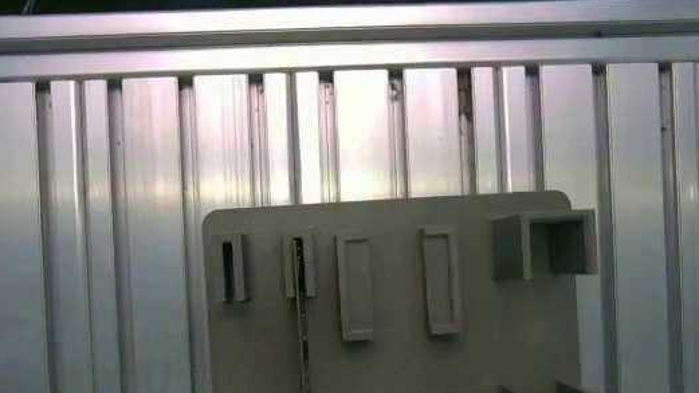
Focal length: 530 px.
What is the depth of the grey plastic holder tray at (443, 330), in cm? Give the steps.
Real span ~ 20.5 cm
Edges: (212, 376), (577, 353)
Span in the image = sqrt((577 - 212)**2 + (376 - 353)**2) = 366 px
Depth = focal length * real span / span in the image = 530 * 20.5 / 366 = 29.7 cm
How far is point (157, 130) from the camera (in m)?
0.300
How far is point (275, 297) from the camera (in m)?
0.292
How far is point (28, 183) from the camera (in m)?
0.296
